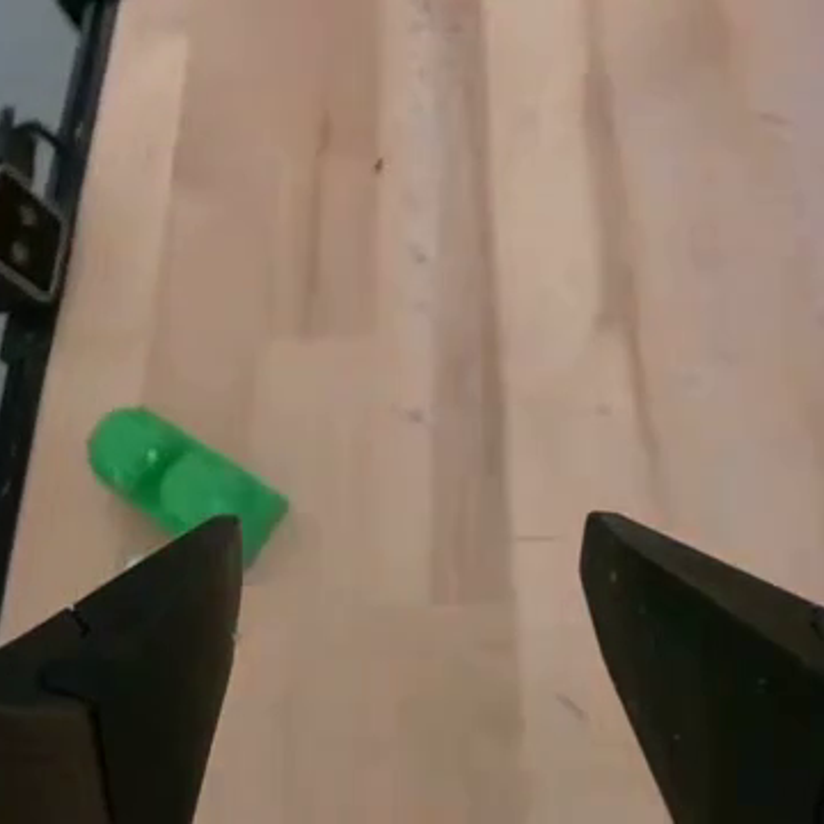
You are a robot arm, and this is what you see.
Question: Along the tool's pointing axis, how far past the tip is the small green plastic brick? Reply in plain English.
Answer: Looking down the gripper's axis, the fingertips are behind the small green plastic brick by 12.4 cm.

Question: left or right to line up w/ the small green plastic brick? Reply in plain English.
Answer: Relative to the end effector, the small green plastic brick falls on the left.

